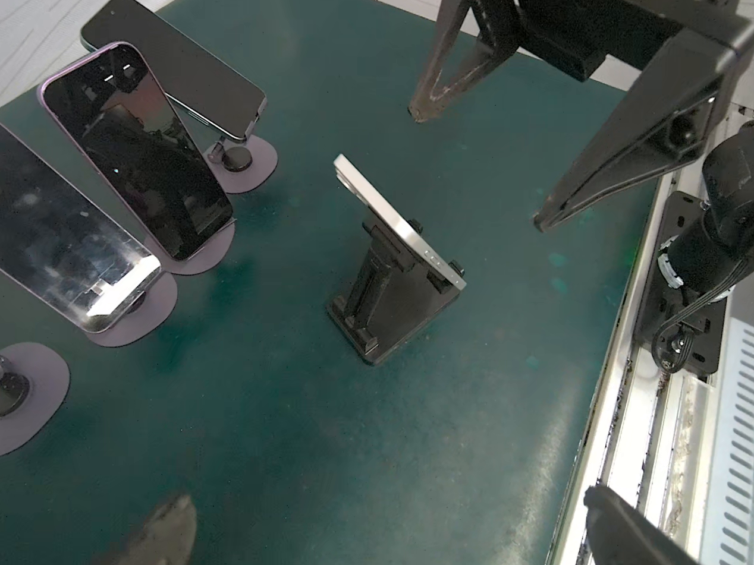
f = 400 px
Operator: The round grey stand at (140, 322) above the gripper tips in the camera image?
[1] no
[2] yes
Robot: 2
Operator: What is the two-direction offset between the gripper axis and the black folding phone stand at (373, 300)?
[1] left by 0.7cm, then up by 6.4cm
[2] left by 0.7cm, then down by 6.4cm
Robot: 2
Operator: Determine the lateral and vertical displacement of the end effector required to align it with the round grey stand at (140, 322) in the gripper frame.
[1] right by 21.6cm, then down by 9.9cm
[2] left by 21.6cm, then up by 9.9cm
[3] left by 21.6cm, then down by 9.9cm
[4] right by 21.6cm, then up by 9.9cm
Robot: 3
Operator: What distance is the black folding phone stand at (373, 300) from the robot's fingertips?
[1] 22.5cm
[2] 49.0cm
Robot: 1
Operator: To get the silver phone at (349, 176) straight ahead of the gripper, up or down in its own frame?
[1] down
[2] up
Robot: 2
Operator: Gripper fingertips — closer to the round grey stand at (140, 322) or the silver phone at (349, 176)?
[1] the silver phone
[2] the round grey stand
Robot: 1
